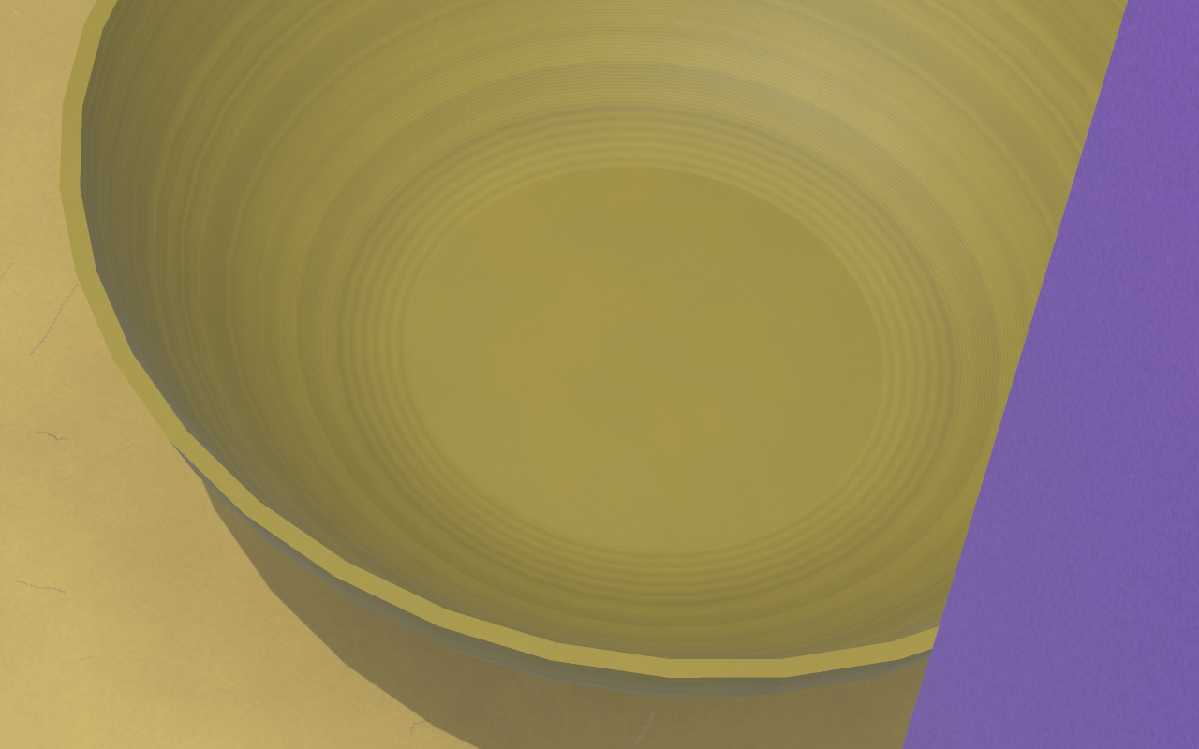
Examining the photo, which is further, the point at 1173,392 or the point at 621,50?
the point at 621,50

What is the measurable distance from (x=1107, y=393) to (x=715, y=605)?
233mm

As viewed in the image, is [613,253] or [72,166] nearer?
[72,166]

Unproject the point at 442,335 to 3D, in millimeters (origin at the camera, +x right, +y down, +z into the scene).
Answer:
(-26, -6, 610)

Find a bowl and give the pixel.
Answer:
(588,302)

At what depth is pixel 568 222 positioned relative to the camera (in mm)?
626

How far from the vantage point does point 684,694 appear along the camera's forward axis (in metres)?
0.528

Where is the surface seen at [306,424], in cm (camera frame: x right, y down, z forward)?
(-4.6, 0.8, 58.7)

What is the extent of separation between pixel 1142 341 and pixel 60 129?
12.83 inches

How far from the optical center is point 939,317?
0.619m

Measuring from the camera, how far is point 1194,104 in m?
0.321

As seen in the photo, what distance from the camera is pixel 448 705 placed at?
573 mm

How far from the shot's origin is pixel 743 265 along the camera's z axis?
62.4cm

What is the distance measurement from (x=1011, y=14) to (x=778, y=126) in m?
0.044

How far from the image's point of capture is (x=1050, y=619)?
37.9 centimetres

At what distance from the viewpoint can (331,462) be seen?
584 mm

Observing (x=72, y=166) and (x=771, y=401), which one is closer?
(x=72, y=166)

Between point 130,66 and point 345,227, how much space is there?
51 millimetres
